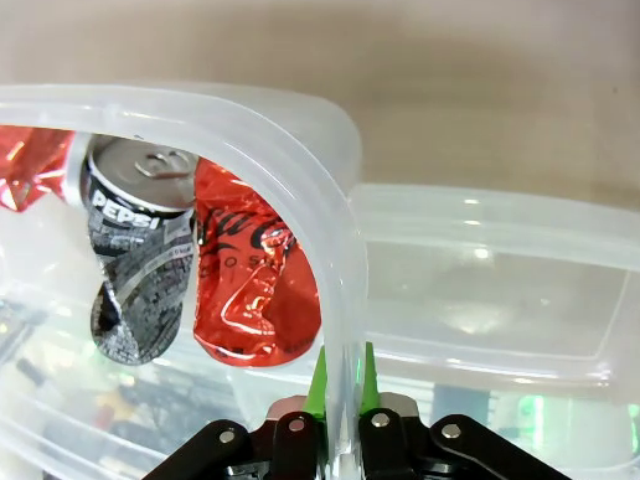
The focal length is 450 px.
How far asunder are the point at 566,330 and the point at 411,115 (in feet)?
0.678

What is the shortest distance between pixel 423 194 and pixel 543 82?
10.9 centimetres

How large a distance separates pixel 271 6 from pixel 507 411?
0.391m

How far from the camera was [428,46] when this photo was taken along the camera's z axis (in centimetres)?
24.8

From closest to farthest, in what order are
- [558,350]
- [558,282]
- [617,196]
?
1. [617,196]
2. [558,282]
3. [558,350]

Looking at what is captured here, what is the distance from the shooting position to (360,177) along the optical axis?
12.04 inches

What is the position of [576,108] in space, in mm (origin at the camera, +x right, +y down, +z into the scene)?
(155, -83, 236)

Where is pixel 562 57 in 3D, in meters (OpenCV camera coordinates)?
(0.141, -0.110, 0.224)

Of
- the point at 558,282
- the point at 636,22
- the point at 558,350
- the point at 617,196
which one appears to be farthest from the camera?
the point at 558,350

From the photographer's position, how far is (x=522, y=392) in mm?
361

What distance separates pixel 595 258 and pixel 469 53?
0.138 metres

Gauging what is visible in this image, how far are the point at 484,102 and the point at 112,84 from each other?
0.907 ft

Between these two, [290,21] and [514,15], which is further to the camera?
[290,21]

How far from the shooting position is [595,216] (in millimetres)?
258

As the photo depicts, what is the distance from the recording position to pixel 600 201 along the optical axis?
0.259 m

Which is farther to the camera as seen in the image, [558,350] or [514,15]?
[558,350]

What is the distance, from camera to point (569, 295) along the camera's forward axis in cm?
30.0

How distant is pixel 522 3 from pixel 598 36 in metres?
0.049

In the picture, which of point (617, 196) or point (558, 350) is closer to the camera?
point (617, 196)

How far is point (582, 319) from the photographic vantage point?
0.306 metres

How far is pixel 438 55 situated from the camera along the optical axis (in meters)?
0.249

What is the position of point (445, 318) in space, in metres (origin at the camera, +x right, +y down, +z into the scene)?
(0.100, 0.061, 0.345)

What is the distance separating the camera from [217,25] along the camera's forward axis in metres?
0.277
